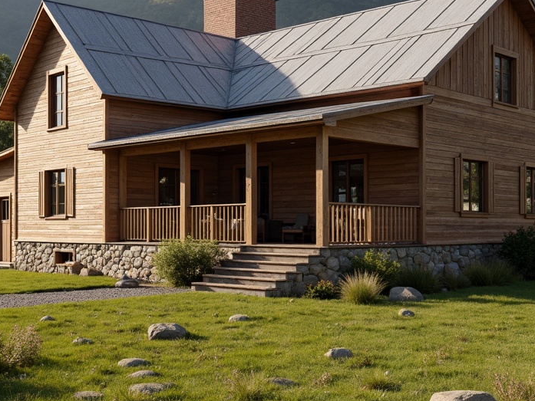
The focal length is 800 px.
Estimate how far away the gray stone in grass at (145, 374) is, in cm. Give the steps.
Edge pixels: (127, 377), (159, 374)
Physical span ≈ 31.7 cm
Span in the image = √((159 - 127)² + (377 - 374)²) = 32 px
Depth = focal length · physical span / span in the image = 800 · 31.7 / 32 = 792.5 cm
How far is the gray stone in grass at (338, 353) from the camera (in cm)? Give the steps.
Edge pixels: (324, 354), (352, 354)
Physical span ≈ 31.8 cm
Span in the image = 352 - 324 = 28 px
Depth = focal length · physical span / span in the image = 800 · 31.8 / 28 = 908.6 cm
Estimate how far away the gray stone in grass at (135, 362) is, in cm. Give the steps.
Edge pixels: (117, 364), (150, 361)
Physical span ≈ 35.8 cm
Span in the image = √((150 - 117)² + (364 - 361)²) = 33 px
Depth = focal length · physical span / span in the image = 800 · 35.8 / 33 = 867.9 cm
